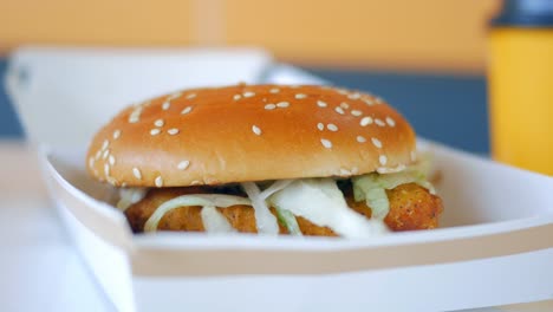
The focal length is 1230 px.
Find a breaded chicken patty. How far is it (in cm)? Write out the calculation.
Location: (244, 216)
Edge pixels: (125, 212), (440, 209)
Size in pixels = sqrt((440 - 125)^2 + (212 - 209)^2) = 315 px
Actual size ≈ 9.9 cm
Depth = focal length * actual size / size in pixels = 1230 * 9.9 / 315 = 38.7 cm
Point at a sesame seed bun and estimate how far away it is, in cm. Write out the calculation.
Location: (249, 136)
Edge pixels: (91, 145), (410, 129)
Size in pixels = sqrt((410 - 91)^2 + (145 - 129)^2) = 319 px
Actual size ≈ 9.9 cm
Depth = focal length * actual size / size in pixels = 1230 * 9.9 / 319 = 38.2 cm
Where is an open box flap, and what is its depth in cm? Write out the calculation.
Location: (111, 83)
Edge pixels: (12, 99), (270, 57)
Size in pixels = sqrt((270 - 12)^2 + (99 - 57)^2) = 261 px
Actual size ≈ 12.5 cm
Depth = focal length * actual size / size in pixels = 1230 * 12.5 / 261 = 58.9 cm
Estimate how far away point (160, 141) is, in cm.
38.4
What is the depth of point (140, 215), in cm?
40.2
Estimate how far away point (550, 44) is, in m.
0.486
